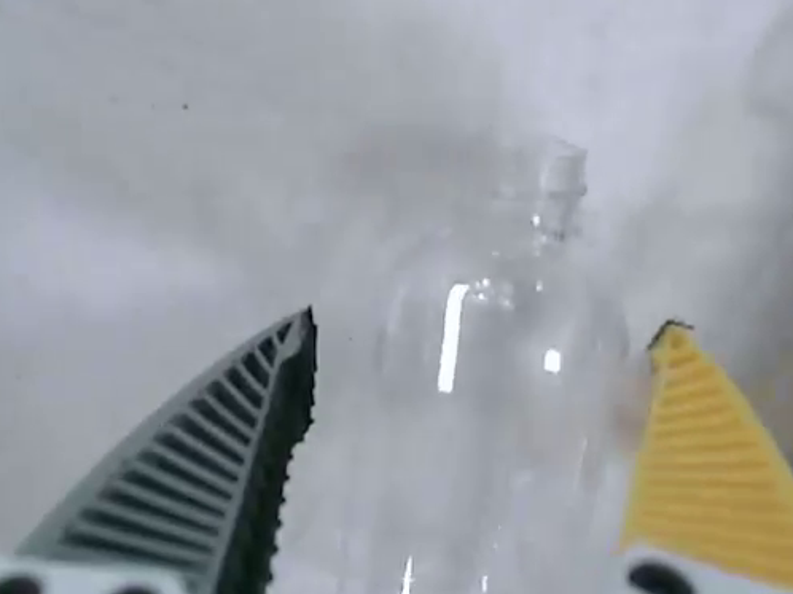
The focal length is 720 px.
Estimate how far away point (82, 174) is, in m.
0.129
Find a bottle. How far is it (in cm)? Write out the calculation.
Pixel: (486, 402)
Opposite edges: (373, 367), (619, 381)
Size in pixels = √((619 - 373)² + (381 - 367)²) = 246 px
Real size ≈ 4.9 cm
Distance from the camera = focal length × real size / size in pixels = 720 × 4.9 / 246 = 14.3 cm
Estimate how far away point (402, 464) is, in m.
0.150
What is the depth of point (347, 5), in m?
0.120
